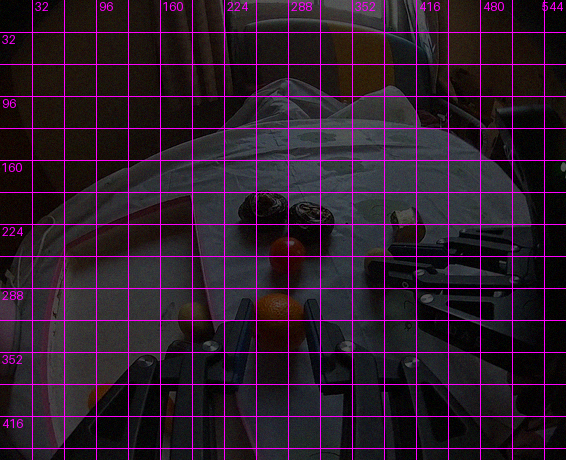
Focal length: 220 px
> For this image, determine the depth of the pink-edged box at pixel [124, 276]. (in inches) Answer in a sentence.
From where the picture was taken, the pink-edged box at pixel [124, 276] is about 7.0 inches away.
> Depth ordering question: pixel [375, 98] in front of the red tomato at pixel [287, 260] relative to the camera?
No
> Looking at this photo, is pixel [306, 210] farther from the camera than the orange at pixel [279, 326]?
Yes
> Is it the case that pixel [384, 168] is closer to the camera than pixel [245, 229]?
No
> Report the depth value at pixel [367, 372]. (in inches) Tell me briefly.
Along the camera's viewing axis, pixel [367, 372] is 2.4 inches out.
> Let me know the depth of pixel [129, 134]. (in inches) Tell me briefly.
The depth of pixel [129, 134] is 33.9 inches.
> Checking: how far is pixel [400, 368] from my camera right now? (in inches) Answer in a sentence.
In this image, the depth of pixel [400, 368] is roughly 2.4 inches.
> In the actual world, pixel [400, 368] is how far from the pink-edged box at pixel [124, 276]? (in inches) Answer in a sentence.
Pixel [400, 368] and the pink-edged box at pixel [124, 276] sit about 9.1 inches from each other.
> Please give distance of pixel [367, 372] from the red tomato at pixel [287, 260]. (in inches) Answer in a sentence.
In the real scene, pixel [367, 372] and the red tomato at pixel [287, 260] are separated by 4.4 inches, point to point.
